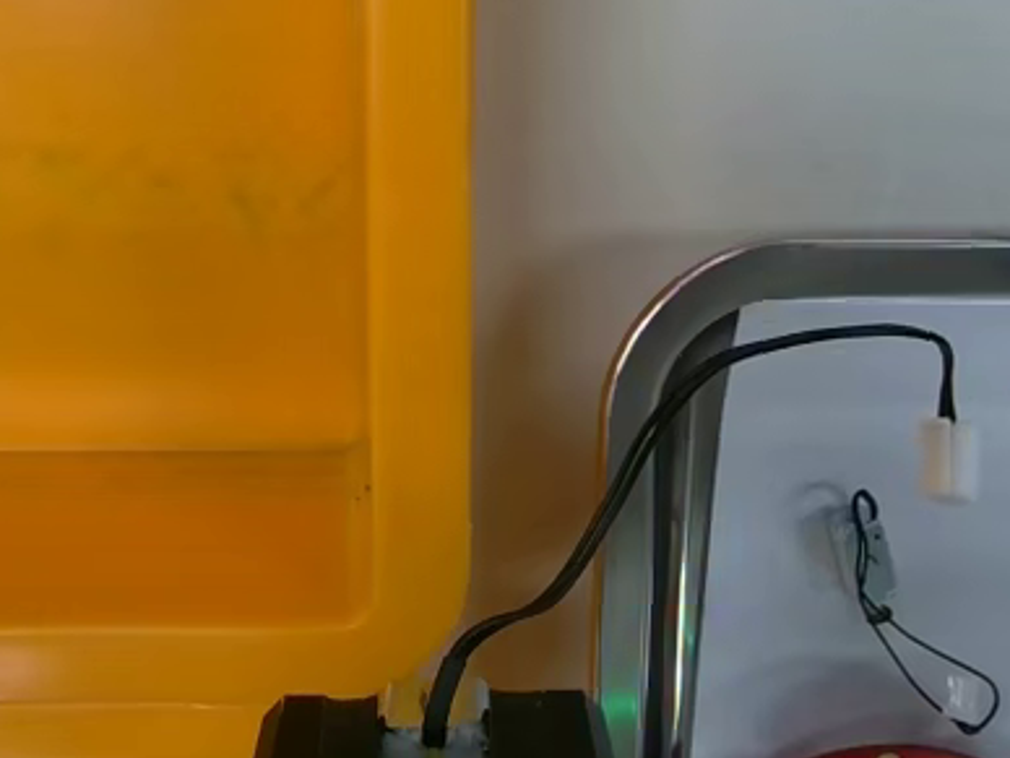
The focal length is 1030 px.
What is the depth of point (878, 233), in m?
0.235
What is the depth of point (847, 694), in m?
0.257
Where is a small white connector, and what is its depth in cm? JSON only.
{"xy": [951, 459], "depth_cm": 24.4}
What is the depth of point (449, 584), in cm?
17.5
